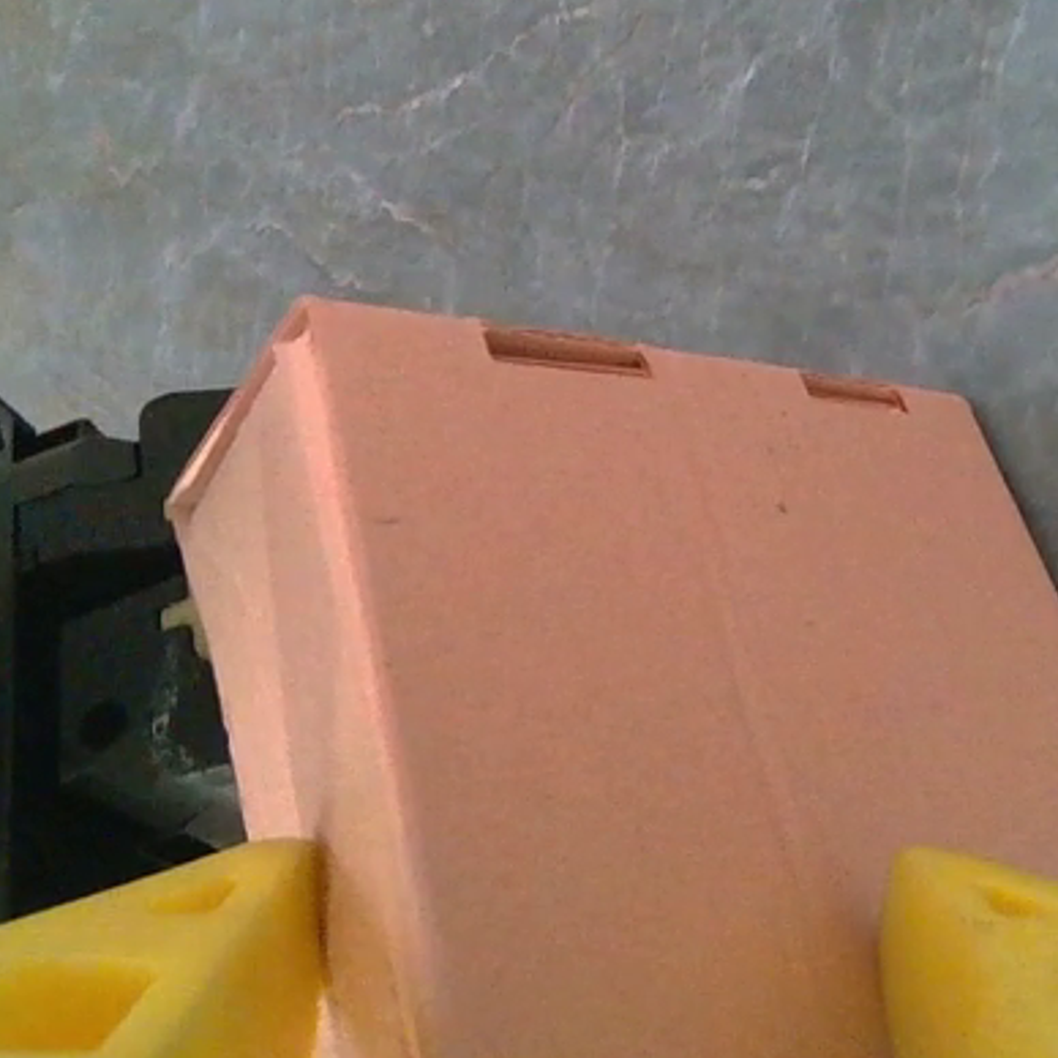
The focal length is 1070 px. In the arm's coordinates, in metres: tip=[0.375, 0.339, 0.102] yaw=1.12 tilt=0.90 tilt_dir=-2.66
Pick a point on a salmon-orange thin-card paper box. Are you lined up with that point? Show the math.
Salmon-orange thin-card paper box: pixel (614, 642)
Spot straight below the gripper: (615, 896)
Offset right in the image ≈ -0.002 m
Offset up in the image ≈ 0.022 m
Image right, in the arm's axes = (cos(yaw), sin(yaw)) = (cos(1.12), sin(1.12)) = (0.436, 0.900)
Image up, in the arm's axes = (-sin(yaw), cos(yaw)) = (-0.900, 0.436)
Move = offset right * image right + offset up * image up = -0.002 * (0.436, 0.900) + 0.022 * (-0.900, 0.436) = (-0.021, 0.008) m
Target = tip + move = (0.375, 0.339) + (-0.021, 0.008) = (0.354, 0.347) m
Distance to move = sqrt((-0.021)^2 + 0.008^2) = 0.022 m
Lined up (within 0.02 m)? 0.022 >= 0.02, so no
